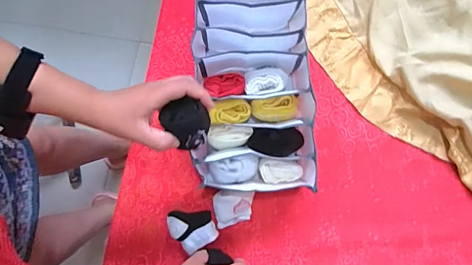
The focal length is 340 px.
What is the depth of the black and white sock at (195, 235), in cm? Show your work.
Edges: (169, 233), (218, 233)
Physical span ≈ 8.1 cm
Apparent span = 218 - 169 = 49 px
Distance = focal length * physical span / apparent span = 340 * 8.1 / 49 = 56.2 cm
